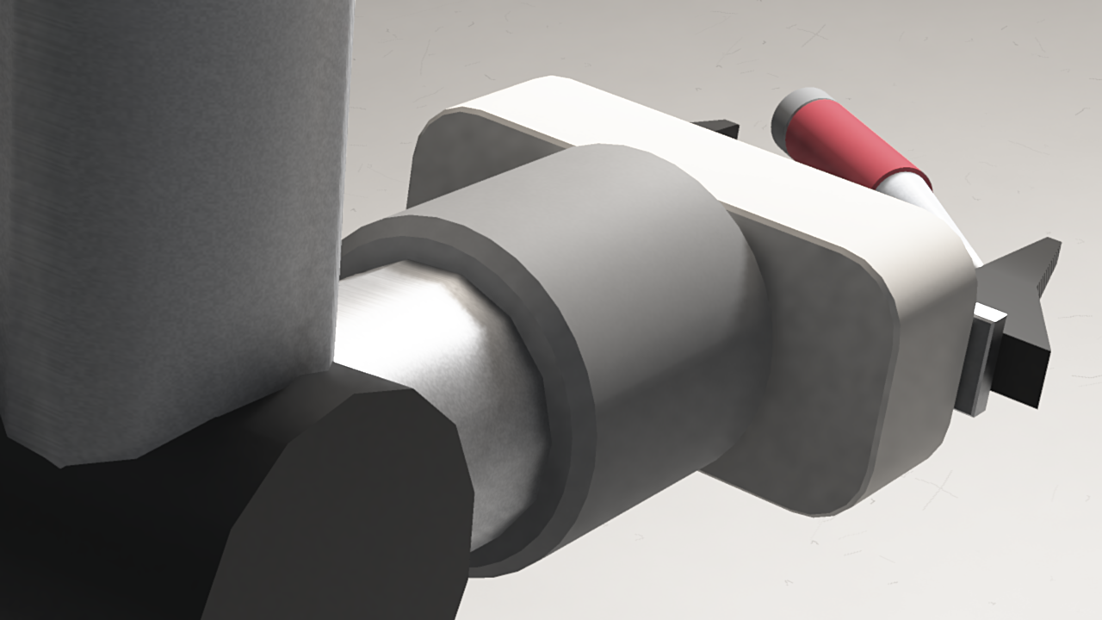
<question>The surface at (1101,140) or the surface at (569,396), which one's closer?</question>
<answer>the surface at (569,396)</answer>
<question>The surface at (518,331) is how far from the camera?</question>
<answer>48.4 cm</answer>
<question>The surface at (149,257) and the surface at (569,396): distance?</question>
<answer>10.3 cm</answer>
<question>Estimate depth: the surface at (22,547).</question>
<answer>41.5 cm</answer>
